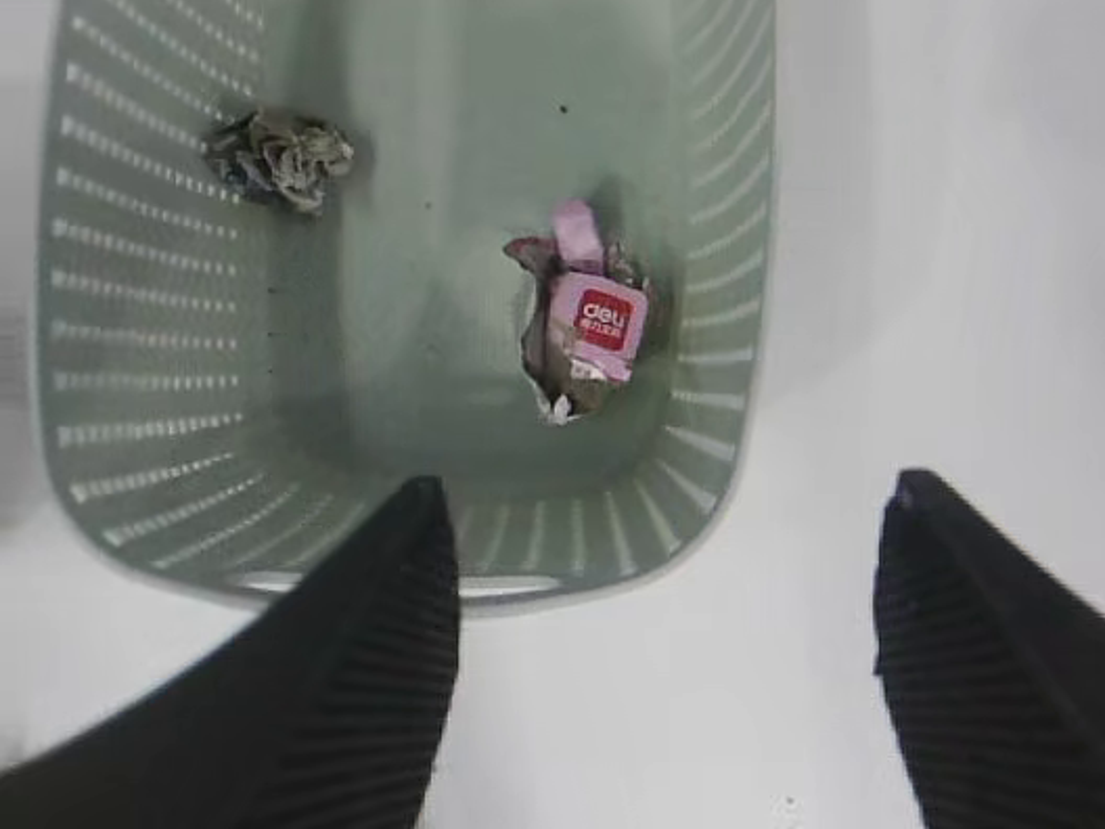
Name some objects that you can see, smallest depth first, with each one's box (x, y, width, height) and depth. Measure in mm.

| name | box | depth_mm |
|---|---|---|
| crumpled dark wrapper | [205, 107, 149, 111] | 280 |
| pink deli package | [550, 274, 99, 109] | 281 |
| crumpled dark wrapper | [504, 237, 151, 190] | 283 |

